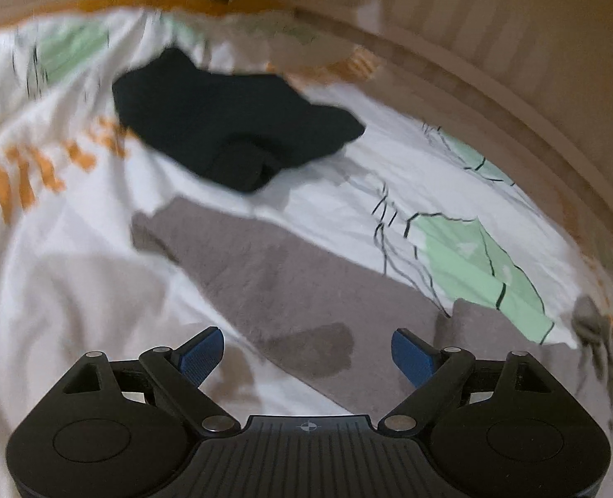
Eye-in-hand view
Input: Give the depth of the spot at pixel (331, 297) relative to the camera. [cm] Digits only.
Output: 19.8
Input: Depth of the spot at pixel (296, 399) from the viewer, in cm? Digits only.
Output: 15.9
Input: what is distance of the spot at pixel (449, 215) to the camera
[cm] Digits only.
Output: 42.2
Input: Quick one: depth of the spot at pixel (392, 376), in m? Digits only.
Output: 0.169
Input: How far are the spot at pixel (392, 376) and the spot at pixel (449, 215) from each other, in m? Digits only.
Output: 0.325
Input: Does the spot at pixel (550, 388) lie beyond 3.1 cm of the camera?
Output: Yes.
